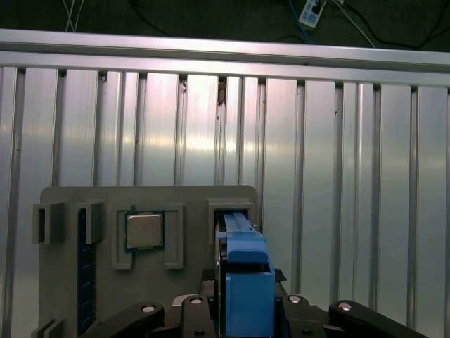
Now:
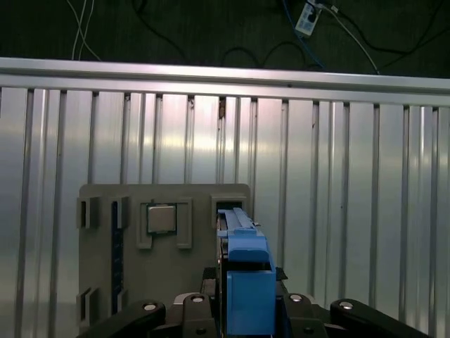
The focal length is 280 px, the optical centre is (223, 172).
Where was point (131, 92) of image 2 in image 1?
[108, 71]
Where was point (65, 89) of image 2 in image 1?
[24, 67]
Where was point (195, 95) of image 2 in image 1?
[188, 74]
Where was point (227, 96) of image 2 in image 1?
[228, 76]
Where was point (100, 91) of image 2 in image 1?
[68, 69]
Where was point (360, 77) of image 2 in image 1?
[394, 54]
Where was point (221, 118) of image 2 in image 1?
[220, 104]
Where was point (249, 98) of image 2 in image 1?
[255, 78]
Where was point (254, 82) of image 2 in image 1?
[262, 60]
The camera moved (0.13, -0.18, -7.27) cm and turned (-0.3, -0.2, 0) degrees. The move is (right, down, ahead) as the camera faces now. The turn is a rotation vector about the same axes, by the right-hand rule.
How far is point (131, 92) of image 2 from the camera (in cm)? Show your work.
Same point in image 1: (108, 71)
Lens distortion: small
With the camera's turn undone = (108, 71) rotated by (0.3, 0.2, 0) degrees = (109, 69)
Shift in y = 69 - 92 = -23 px
Pixels from centre = 69 - 172 = -103 px
Depth = (focal length · move down - pixels from centre · move ahead) / shift = (280 · (-0.18) - (-103) · (-7.27)) / (-23) = (-50.4 - 748.81) / (-23) = -799.21 / (-23) = 34.7 cm
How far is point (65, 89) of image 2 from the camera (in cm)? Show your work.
Same point in image 1: (24, 67)
Lens distortion: small
With the camera's turn undone = (24, 67) rotated by (0.3, 0.2, 0) degrees = (25, 66)
Shift in x = 25 - 65 = -40 px
Pixels from centre = 25 - 223 = -198 px
Depth = (focal length · move right - pixels from centre · move ahead) / shift = (280 · 0.13 - (-198) · (-7.27)) / (-40) = (36.4 - 1439.46) / (-40) = -1403.06 / (-40) = 35.1 cm
